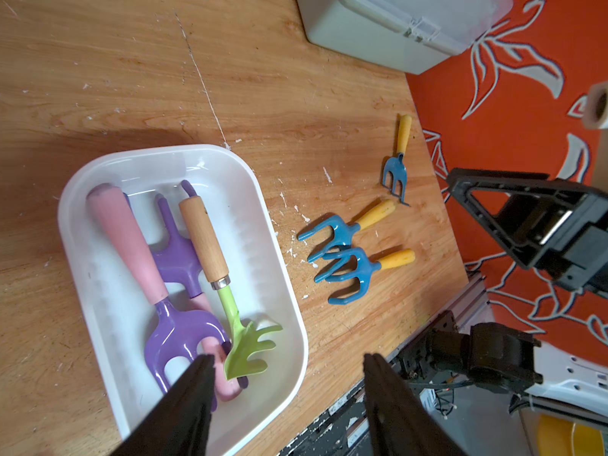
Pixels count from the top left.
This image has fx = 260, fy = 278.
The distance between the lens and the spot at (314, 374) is 344 millimetres.
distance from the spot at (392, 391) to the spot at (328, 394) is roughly 321 millimetres
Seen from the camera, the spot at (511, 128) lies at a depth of 611 millimetres.
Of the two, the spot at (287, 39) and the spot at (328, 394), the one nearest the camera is the spot at (328, 394).
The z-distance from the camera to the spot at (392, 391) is 77 millimetres.
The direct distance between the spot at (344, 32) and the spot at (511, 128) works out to 446 millimetres.
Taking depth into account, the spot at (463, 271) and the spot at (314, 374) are 494 millimetres apart.
